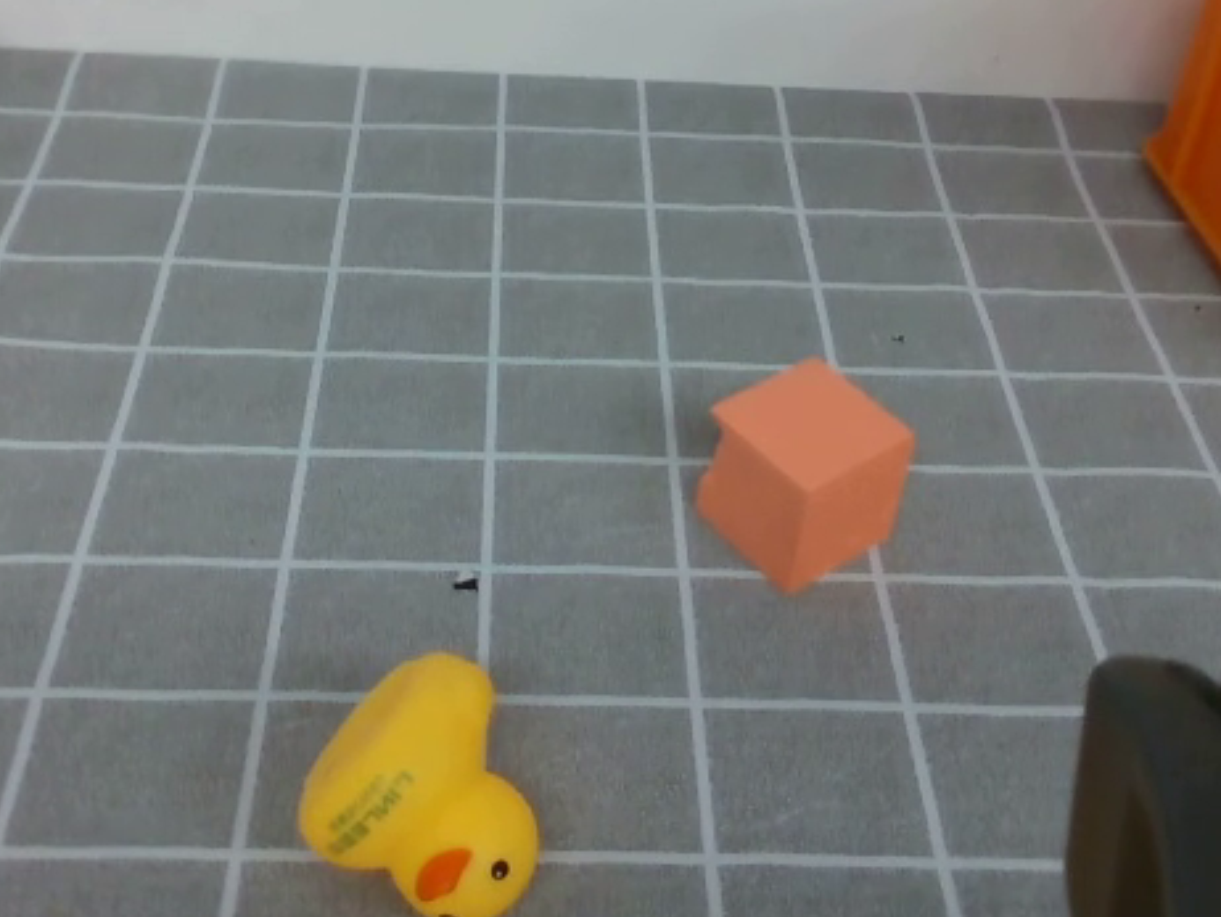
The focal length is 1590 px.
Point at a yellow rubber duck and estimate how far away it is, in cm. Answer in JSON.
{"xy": [400, 799], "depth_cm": 30.1}
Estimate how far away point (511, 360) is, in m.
0.460
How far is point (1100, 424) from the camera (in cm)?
46.6
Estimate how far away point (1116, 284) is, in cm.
51.4
